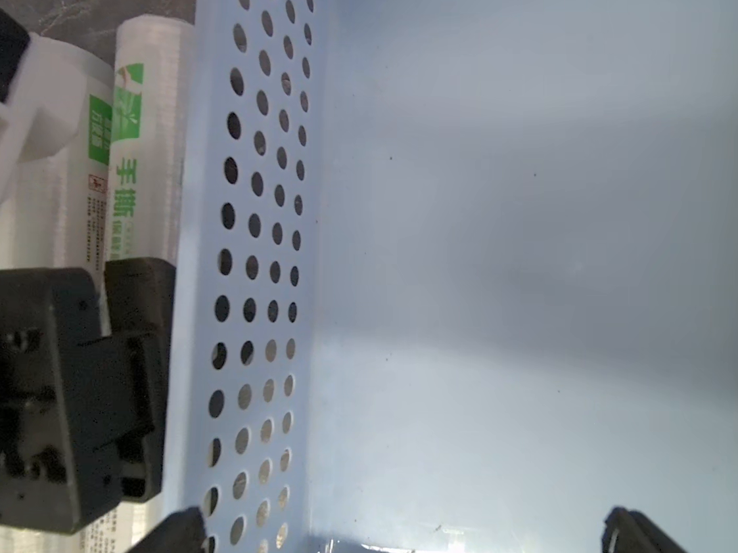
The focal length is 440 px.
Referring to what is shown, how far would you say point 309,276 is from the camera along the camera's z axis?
8.05 inches

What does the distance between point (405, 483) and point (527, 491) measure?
52 mm

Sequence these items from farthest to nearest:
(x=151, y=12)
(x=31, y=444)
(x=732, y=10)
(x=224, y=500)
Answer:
(x=151, y=12), (x=732, y=10), (x=224, y=500), (x=31, y=444)

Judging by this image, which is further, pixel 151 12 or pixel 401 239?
pixel 151 12

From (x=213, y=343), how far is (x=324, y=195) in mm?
99

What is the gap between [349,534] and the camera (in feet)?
0.65

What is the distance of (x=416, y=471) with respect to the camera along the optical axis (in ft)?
0.62

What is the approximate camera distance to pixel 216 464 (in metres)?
0.14

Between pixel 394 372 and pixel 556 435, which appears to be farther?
pixel 394 372

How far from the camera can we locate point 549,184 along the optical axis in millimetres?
185

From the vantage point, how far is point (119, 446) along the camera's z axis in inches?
5.26

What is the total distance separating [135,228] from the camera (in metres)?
0.18

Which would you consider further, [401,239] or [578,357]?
[401,239]

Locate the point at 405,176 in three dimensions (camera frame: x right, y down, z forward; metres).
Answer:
(0.018, -0.043, 0.204)

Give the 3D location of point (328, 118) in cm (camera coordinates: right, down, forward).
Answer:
(-1.9, -7.1, 21.9)

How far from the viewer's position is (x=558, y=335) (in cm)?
17.8

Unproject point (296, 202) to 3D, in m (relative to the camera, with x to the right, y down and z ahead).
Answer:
(-0.030, -0.030, 0.194)

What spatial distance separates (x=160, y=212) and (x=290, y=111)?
6.4 cm

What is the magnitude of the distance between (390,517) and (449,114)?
170mm

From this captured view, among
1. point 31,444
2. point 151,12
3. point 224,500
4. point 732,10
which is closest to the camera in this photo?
point 31,444

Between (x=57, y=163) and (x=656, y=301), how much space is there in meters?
0.26

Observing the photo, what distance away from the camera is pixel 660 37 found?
17.6cm

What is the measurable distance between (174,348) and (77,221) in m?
0.11
